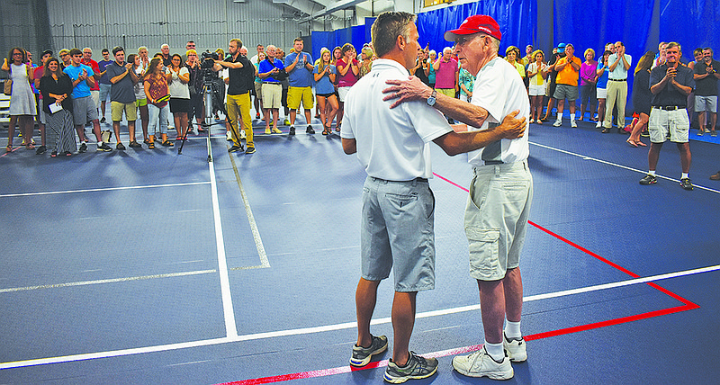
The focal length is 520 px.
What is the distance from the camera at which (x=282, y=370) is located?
9.63 feet

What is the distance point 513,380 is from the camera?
2.82 m

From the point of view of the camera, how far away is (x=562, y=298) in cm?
376

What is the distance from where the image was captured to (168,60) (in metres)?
10.9

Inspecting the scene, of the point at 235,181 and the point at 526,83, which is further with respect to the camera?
the point at 526,83

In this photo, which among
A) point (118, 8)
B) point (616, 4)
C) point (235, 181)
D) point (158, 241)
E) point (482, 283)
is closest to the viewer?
point (482, 283)

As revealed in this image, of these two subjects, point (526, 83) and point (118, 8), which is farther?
point (118, 8)

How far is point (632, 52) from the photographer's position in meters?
12.6

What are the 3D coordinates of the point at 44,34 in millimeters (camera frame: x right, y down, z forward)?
(-12294, -6156, 20438)

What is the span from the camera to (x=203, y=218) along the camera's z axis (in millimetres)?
5824

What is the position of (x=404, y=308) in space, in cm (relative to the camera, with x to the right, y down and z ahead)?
(23, 59, 266)

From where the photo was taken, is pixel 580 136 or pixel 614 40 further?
pixel 614 40

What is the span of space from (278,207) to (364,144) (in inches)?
146

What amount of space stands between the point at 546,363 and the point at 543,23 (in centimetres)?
1412

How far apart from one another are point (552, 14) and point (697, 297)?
12.9 m

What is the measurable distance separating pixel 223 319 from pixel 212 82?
6101 mm

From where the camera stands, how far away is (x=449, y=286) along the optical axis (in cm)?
401

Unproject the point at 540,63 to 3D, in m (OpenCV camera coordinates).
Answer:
(4.52, -3.24, 13.14)

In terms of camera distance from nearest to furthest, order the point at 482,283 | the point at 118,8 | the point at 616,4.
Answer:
the point at 482,283 → the point at 616,4 → the point at 118,8

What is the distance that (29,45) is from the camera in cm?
1853

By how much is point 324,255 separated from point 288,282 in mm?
658

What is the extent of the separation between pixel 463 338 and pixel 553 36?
13.7m

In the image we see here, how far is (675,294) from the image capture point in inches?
149
